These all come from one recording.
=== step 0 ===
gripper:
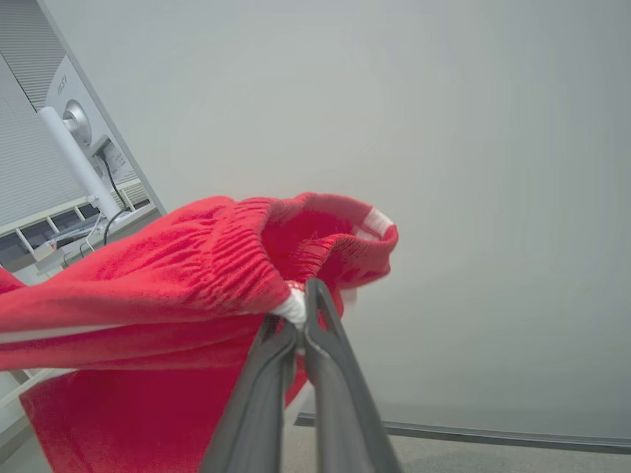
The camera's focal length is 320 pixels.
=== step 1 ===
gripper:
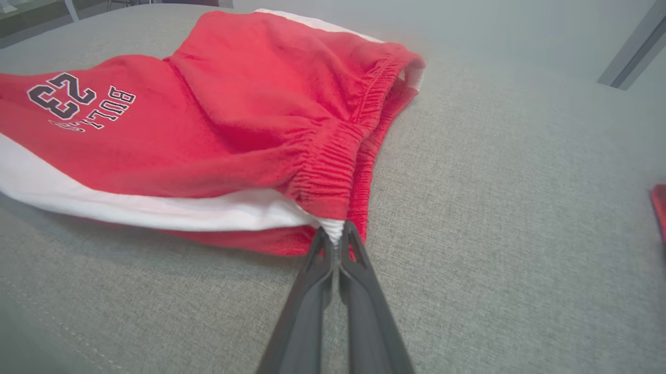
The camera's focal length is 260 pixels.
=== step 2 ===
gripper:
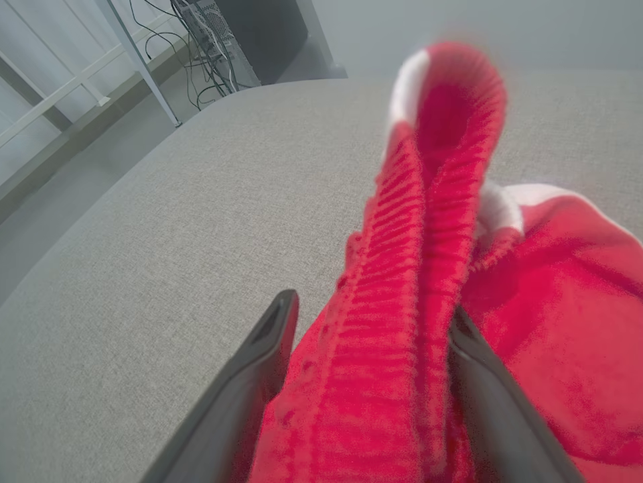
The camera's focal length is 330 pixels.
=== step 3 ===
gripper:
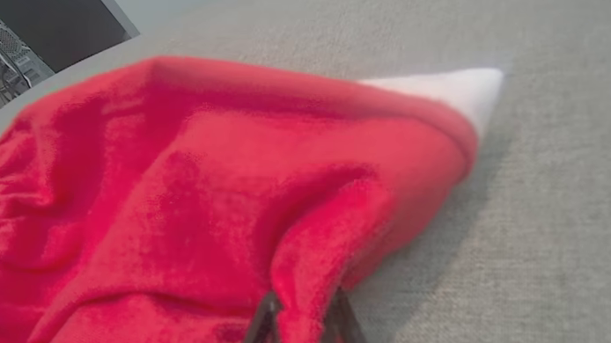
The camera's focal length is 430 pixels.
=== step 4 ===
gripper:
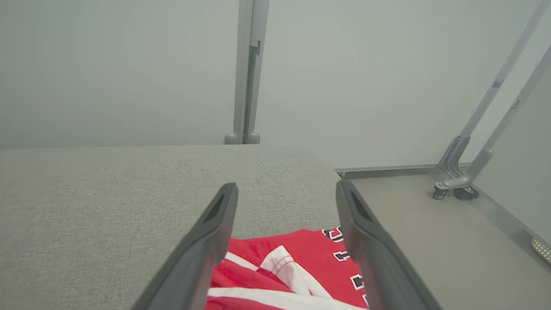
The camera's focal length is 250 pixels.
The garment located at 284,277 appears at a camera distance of 21.2 centimeters.
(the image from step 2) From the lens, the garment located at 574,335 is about 12.8 centimeters away.
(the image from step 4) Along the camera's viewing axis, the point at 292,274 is 20.9 centimeters out.
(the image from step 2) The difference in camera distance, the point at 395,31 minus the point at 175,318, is 30.9 centimeters.
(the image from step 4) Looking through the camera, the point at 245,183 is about 36.6 centimeters away.
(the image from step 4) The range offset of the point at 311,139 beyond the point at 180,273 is 74.6 centimeters.
